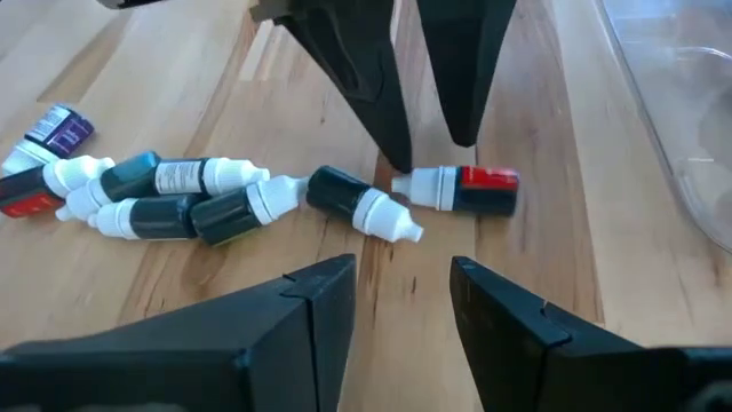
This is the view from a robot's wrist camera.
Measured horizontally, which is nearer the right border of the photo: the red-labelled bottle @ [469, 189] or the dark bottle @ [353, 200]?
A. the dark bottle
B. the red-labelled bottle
B
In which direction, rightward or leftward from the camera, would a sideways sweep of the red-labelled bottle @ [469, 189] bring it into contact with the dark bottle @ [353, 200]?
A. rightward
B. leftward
B
